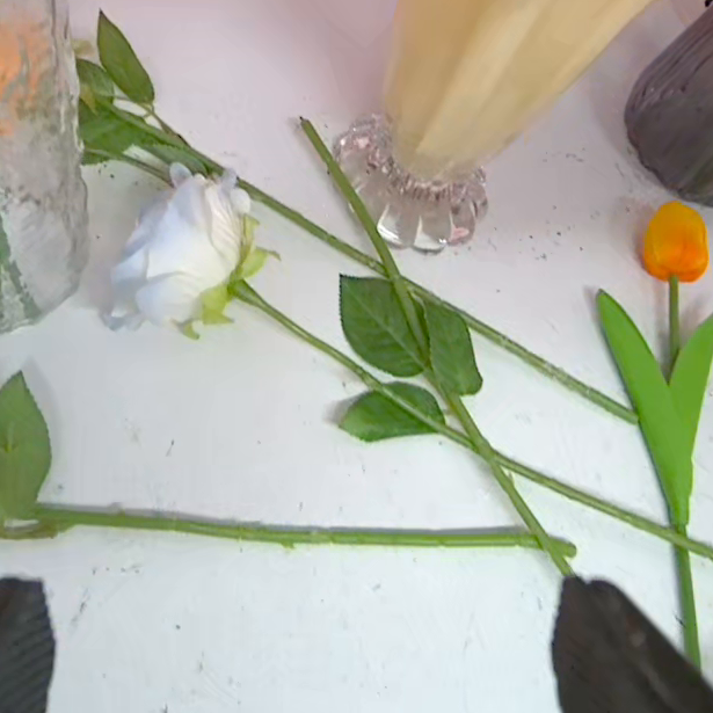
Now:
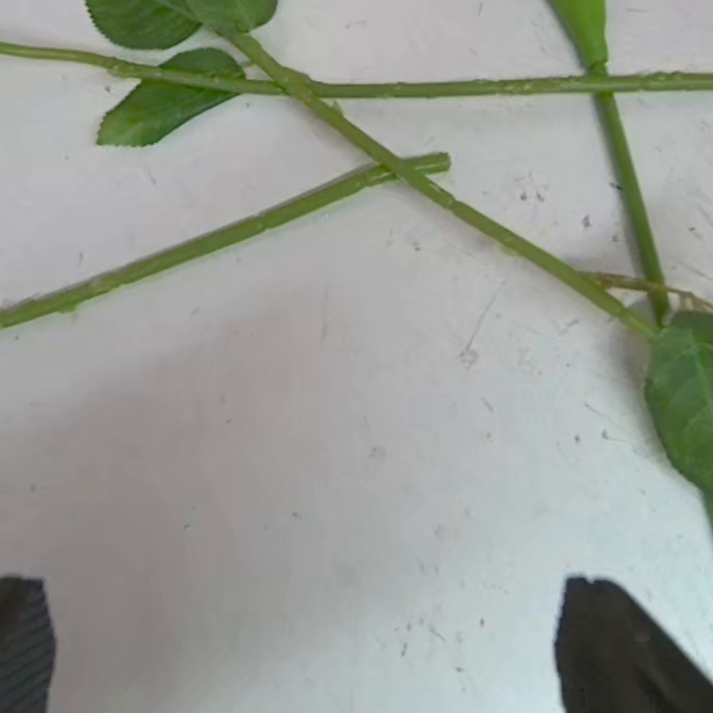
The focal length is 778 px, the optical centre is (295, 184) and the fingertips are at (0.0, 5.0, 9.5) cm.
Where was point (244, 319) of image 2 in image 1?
[410, 608]
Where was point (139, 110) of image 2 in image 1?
[370, 413]
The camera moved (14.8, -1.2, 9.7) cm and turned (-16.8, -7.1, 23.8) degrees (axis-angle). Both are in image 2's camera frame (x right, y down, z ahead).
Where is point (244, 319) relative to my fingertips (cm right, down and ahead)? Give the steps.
Match in image 1: (410, 608)
Lens distortion: small
Corrected for the turn = (410, 608) rotated by (16.8, 7.1, -23.8) degrees = (602, 268)
Disparity in x = 602 − 244 = 358 px
Pixels from centre = 602 − 295 = 307 px
Depth = (focal length × move right − pixels from centre × move ahead) ÷ disparity = (778 × 14.8 − 307 × 9.7) ÷ 358 = (11514.4 − 2977.9) ÷ 358 = 8536.5 ÷ 358 = 23.8 cm
Right of the camera ≈ -1.6 cm
Down from the camera ≈ 3.9 cm
Offset = (right, down, depth) − fingertips = (-1.6, 3.9, 23.8) − (0.0, 5.0, 9.5) = (-1.6, -1.1, 14.3) cm
Between the fingers? no
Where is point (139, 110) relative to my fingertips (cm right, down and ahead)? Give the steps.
Match in image 1: (370, 413)
Lens distortion: small
Corrected for the turn = (370, 413) rotated by (16.8, 7.1, -23.8) degrees = (502, 119)
Disparity in x = 502 − 139 = 363 px
Pixels from centre = 502 − 295 = 207 px
Depth = (focal length × move right − pixels from centre × move ahead) ÷ disparity = (778 × 14.8 − 207 × 9.7) ÷ 363 = (11514.4 − 2007.9) ÷ 363 = 9506.5 ÷ 363 = 26.2 cm
Right of the camera ≈ -5.2 cm
Down from the camera ≈ -2.3 cm
Offset = (right, down, depth) − fingertips = (-5.2, -2.3, 26.2) − (0.0, 5.0, 9.5) = (-5.2, -7.3, 16.7) cm
Between the fingers? no
